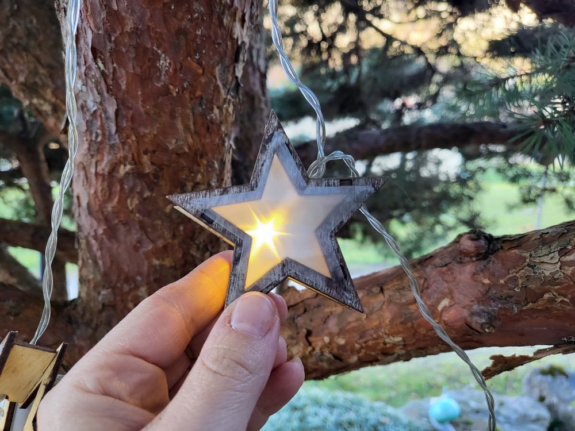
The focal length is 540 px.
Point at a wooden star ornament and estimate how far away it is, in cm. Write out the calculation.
Position in the image: (283, 222)
Endpoints: (173, 195), (363, 308)
Size in the image = √((363 - 173)² + (308 - 195)²) = 221 px
Real size ≈ 7.2 cm
Distance = focal length · real size / size in the image = 540 · 7.2 / 221 = 17.6 cm
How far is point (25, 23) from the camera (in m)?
0.25
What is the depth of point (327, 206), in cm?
17.8
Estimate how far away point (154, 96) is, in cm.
20.8
